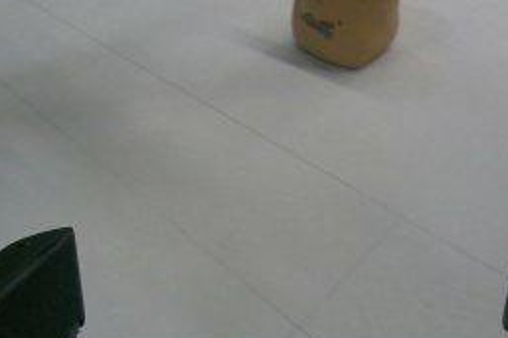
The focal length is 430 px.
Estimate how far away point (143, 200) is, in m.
0.280
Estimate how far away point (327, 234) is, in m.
0.250
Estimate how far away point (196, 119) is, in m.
0.325
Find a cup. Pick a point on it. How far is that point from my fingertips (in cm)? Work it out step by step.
Where the fingertips would meet: at (286, 246), depth: about 11.2 cm
Cup: at (346, 22), depth: about 31.0 cm
Ahead = object depth - fingertip depth = 31.0 - 11.2 = 19.8 cm
Right of the fingertips: about 6.0 cm
Down from the fingertips: about -15.0 cm
Distance = sqrt(ahead^2 + right^2 + down^2) = sqrt(19.8^2 + 6.0^2 + (-15.0)^2) = 25.6 cm
